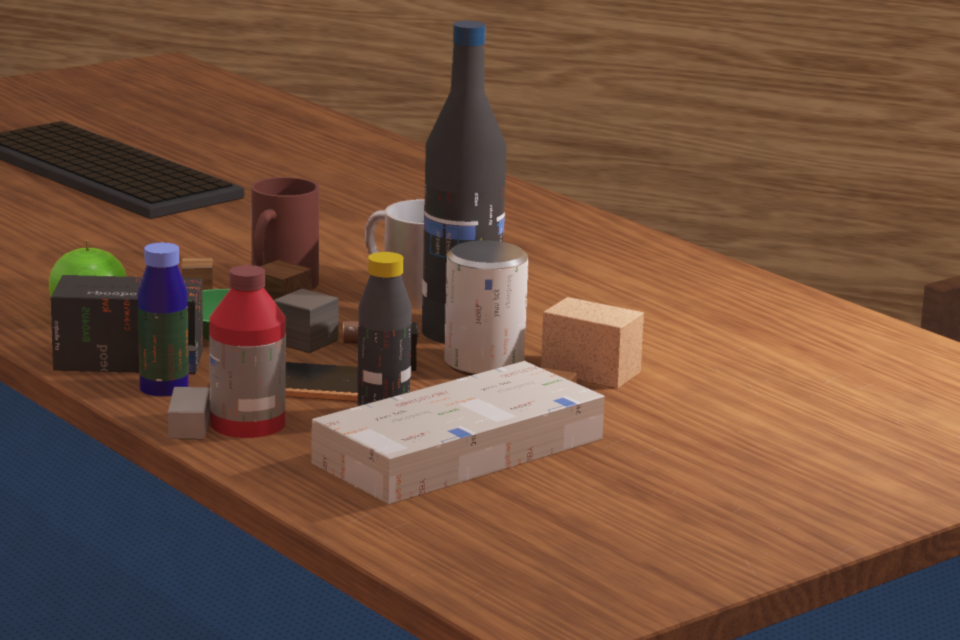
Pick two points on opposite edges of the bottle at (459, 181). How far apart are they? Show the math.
True span ≈ 7.4 cm
Edge pixels: (425, 181), (504, 183)
Apparent span = √((504 - 425)² + (183 - 181)²) = 79 px
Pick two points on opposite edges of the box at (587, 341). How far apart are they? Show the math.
True span ≈ 9.3 cm
Edge pixels: (542, 332), (641, 352)
Apparent span = √((641 - 542)² + (352 - 332)²) = 101 px
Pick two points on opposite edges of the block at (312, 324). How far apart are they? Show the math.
True span ≈ 6.0 cm
Edge pixels: (303, 289), (319, 348)
Apparent span = √((319 - 303)² + (348 - 289)²) = 61 px
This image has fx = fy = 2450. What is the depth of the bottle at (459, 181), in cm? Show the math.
Depth = focal length · true span / apparent span = 2450 · 7.4 / 79 = 229.5 cm
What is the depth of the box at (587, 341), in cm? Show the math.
Depth = focal length · true span / apparent span = 2450 · 9.3 / 101 = 225.6 cm
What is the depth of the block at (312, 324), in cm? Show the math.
Depth = focal length · true span / apparent span = 2450 · 6.0 / 61 = 241.0 cm
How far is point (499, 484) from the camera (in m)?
2.014
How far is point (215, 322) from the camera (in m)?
2.073
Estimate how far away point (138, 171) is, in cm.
278.2
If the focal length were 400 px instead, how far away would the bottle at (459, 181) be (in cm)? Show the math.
Depth = focal length · true span / apparent span = 400 · 7.4 / 79 = 37.5 cm
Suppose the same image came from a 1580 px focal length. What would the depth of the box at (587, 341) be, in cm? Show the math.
Depth = focal length · true span / apparent span = 1580 · 9.3 / 101 = 145.5 cm
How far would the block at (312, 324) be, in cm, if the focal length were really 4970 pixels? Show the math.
Depth = focal length · true span / apparent span = 4970 · 6.0 / 61 = 488.9 cm
